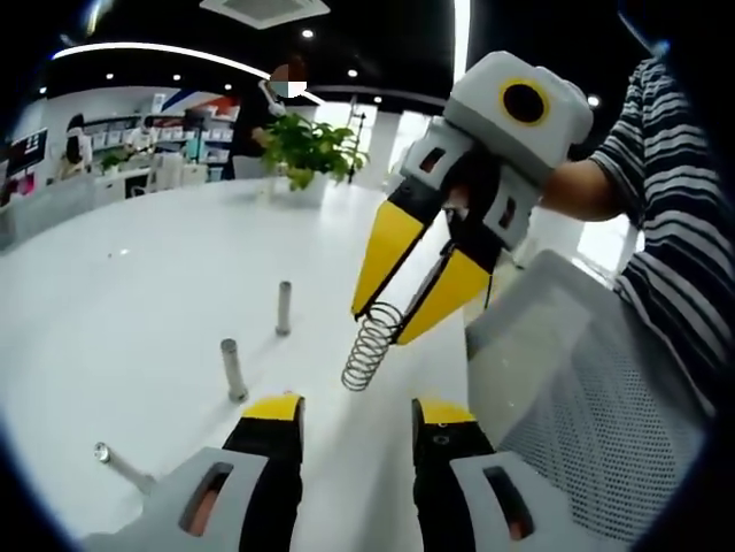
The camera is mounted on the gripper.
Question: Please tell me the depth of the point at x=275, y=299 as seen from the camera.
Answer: around 29.1 centimeters

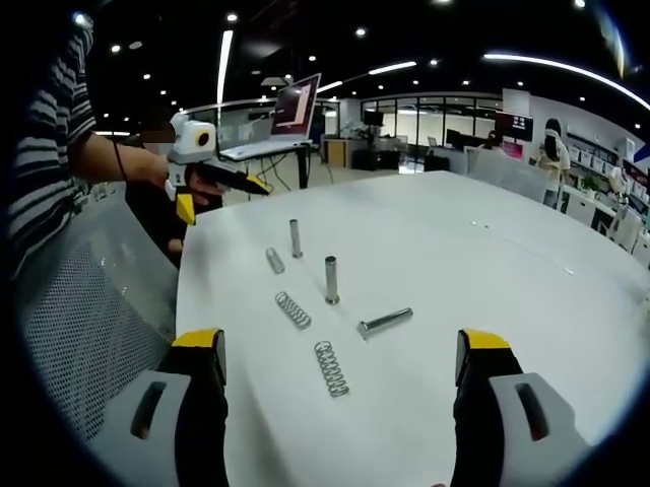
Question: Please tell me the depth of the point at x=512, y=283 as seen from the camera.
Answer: around 23.6 centimeters

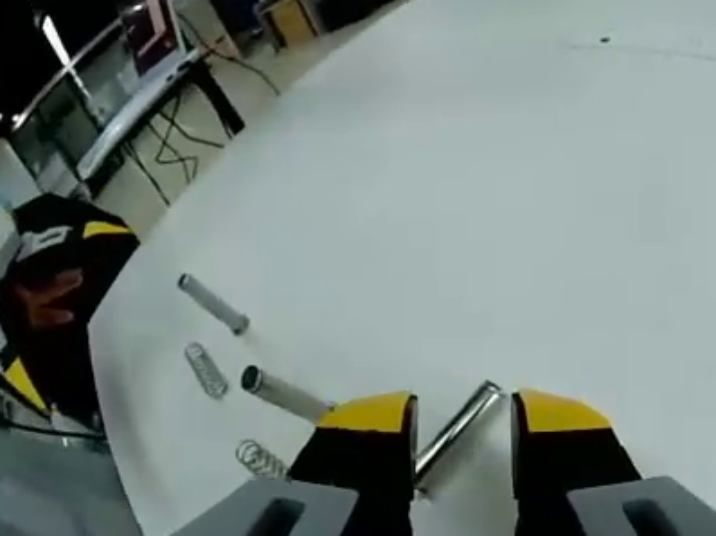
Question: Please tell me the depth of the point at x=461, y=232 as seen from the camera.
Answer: around 21.7 centimeters

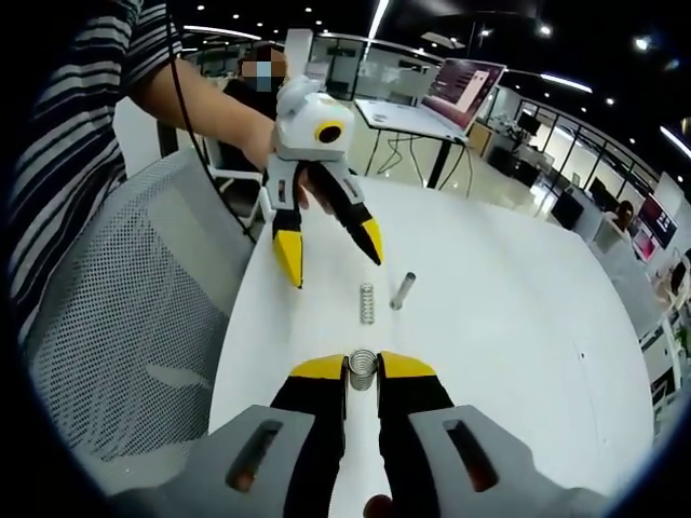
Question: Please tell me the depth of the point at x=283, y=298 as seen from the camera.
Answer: around 26.3 centimeters

